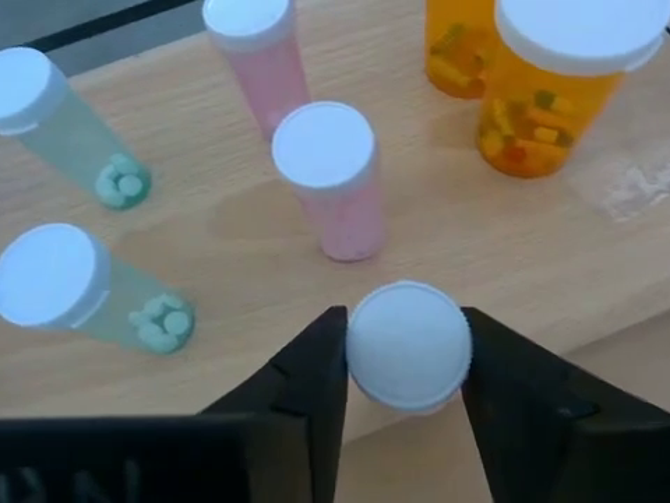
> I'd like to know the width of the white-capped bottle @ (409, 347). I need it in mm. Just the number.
27
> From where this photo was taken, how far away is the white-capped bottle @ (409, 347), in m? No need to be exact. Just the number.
0.10
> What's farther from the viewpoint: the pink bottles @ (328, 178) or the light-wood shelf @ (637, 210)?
light-wood shelf
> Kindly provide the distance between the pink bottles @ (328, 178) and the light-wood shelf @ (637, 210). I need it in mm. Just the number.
126
